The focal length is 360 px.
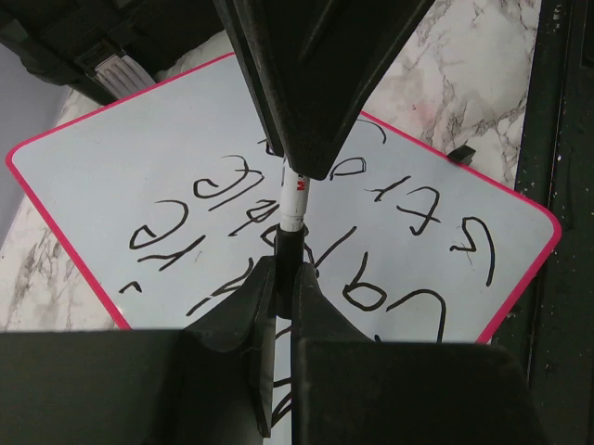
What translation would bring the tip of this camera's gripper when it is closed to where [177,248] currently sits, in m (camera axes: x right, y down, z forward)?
(-0.085, -0.002, 0.124)

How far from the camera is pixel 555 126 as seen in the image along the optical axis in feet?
1.122

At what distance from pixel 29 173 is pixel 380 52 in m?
0.349

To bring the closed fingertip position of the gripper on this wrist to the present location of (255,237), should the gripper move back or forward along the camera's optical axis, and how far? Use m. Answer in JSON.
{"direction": "forward", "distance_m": 0.130}

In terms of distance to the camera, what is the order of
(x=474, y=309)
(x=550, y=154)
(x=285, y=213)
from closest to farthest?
1. (x=285, y=213)
2. (x=474, y=309)
3. (x=550, y=154)

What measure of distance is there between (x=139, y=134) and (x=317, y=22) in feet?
1.042

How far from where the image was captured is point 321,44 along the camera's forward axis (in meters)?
0.095

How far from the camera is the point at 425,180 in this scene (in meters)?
0.318

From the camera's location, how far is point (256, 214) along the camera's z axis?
0.295 m

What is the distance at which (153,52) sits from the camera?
0.521 meters

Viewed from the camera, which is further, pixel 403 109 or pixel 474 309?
pixel 403 109

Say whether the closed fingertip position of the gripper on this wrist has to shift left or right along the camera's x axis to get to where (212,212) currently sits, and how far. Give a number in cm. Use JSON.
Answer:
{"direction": "left", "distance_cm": 6.5}

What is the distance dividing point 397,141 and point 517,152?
4.49 inches

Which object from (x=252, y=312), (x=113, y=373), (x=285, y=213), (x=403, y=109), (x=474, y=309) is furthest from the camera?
(x=403, y=109)

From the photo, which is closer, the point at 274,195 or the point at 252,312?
the point at 252,312

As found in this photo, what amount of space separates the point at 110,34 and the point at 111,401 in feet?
1.786

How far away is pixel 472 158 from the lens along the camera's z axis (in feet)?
1.175

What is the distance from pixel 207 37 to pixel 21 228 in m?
0.425

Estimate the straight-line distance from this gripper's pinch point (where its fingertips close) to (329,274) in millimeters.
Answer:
114

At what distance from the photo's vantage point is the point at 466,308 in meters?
0.241

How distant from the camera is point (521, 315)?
1.011 feet

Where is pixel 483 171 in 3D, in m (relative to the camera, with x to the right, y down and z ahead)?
(0.179, -0.054, 0.352)

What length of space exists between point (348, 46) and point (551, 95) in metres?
0.352

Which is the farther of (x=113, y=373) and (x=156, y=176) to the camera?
(x=156, y=176)

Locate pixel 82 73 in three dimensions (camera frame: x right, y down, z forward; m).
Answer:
(-0.297, -0.210, 0.491)

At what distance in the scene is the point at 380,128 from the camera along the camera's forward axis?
0.365 metres

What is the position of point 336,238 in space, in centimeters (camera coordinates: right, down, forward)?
(2.8, 0.9, 27.9)
